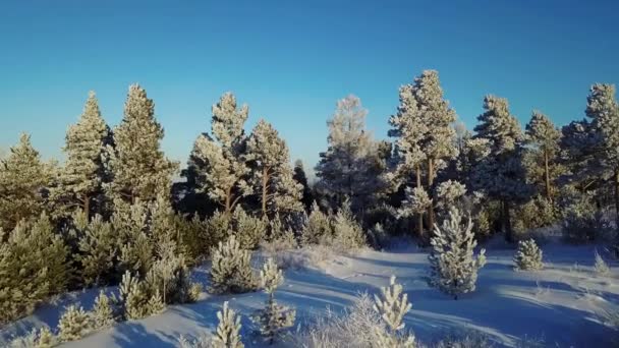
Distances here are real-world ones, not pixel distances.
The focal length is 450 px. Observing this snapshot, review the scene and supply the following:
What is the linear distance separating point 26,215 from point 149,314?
18879mm

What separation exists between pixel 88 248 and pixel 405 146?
630 inches

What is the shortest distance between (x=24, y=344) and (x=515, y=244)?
1957 cm

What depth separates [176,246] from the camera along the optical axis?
653 inches

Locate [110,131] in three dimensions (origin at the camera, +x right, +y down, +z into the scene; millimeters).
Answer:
(-13880, -2946, 31188)

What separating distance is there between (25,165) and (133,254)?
13.8 m

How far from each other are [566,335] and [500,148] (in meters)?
17.7

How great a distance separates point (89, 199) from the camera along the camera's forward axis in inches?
1125

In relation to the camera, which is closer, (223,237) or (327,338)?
(327,338)

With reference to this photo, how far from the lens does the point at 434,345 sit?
6.04 metres

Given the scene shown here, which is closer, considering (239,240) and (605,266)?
(605,266)

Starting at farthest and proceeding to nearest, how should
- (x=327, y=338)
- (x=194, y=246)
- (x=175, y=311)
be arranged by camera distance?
1. (x=194, y=246)
2. (x=175, y=311)
3. (x=327, y=338)

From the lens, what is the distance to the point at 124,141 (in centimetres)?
2402

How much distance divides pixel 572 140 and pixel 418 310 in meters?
18.9

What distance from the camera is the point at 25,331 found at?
10.0m

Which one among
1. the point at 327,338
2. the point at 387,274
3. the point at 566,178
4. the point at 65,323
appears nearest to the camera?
the point at 327,338

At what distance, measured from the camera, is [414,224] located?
2798 centimetres

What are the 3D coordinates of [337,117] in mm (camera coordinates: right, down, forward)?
(2027, -4090, 32375)

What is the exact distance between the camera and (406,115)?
24062 mm

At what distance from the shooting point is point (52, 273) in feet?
41.9

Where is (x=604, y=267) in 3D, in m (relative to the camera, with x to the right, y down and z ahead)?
(6.50, 2.05, 9.86)

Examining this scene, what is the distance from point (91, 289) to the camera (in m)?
13.8

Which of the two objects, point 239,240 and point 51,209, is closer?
point 239,240
